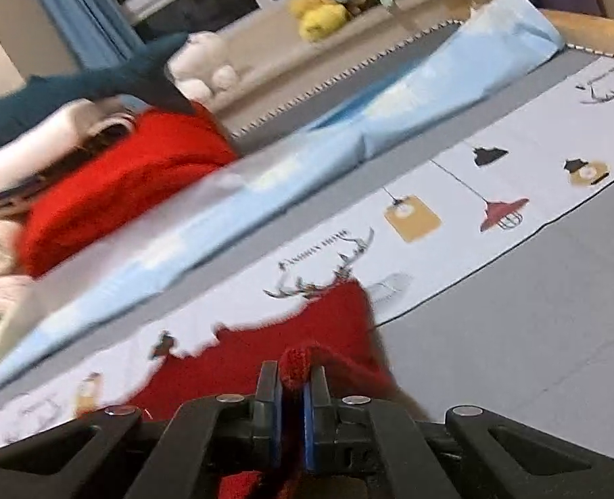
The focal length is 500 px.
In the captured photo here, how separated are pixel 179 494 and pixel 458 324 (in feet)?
1.687

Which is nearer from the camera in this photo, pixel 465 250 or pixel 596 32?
pixel 465 250

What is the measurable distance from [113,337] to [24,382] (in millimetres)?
290

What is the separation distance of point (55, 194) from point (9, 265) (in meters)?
0.242

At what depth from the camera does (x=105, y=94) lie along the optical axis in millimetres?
1214

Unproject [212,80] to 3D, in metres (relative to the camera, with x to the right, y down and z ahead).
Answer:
(-0.306, -0.553, 1.576)

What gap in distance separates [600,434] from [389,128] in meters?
0.752

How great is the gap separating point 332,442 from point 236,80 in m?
1.616

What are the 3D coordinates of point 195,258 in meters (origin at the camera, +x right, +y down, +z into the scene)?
(-0.229, 0.018, 1.020)

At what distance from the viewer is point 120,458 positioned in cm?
7.7

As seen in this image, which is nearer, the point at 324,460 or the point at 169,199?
the point at 324,460

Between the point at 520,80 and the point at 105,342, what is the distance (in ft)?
3.268

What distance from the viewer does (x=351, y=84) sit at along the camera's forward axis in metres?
1.431

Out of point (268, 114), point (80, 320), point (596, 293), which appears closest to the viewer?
point (596, 293)

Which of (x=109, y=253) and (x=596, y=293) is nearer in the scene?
(x=596, y=293)

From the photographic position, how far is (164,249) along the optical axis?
1111 millimetres

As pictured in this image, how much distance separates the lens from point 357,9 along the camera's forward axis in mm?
1555

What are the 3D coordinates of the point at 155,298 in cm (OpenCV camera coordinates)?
(-30.7, 9.9, 99.6)

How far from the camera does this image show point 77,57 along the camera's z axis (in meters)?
1.940

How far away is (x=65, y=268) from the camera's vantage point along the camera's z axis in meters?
1.113

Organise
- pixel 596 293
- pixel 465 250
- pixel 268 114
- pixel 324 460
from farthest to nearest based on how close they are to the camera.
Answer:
pixel 268 114, pixel 465 250, pixel 596 293, pixel 324 460

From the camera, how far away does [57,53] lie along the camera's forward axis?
181.3 cm

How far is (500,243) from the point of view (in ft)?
1.996
